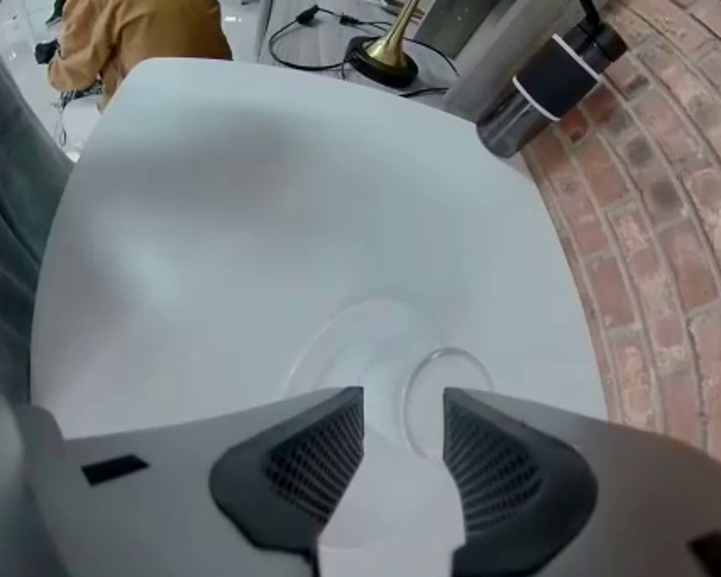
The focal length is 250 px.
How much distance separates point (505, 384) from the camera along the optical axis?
0.220 metres

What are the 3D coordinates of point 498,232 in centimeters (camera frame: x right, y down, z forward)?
(16.9, -6.8, 28.1)

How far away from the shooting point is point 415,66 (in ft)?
1.141

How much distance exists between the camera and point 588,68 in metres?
0.169

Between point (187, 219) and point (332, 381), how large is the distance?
156mm

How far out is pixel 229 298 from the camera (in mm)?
167

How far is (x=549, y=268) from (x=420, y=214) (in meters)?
0.217

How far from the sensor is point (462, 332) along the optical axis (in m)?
0.221

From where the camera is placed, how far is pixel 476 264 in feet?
0.824

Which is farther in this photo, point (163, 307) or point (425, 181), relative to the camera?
point (425, 181)

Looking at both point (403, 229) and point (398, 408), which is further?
point (403, 229)

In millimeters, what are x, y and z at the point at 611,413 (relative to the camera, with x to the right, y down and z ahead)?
(364, 201, 258)

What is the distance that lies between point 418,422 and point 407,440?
16 mm

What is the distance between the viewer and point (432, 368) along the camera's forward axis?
191 millimetres

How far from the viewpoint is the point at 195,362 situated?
0.489 ft

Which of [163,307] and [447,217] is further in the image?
[447,217]

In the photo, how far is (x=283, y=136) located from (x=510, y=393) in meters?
0.334

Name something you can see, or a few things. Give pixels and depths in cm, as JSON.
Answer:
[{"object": "dish", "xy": [329, 344], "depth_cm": 17.5}, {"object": "table", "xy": [222, 208], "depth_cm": 18.1}, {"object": "cup", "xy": [439, 379], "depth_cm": 18.9}]
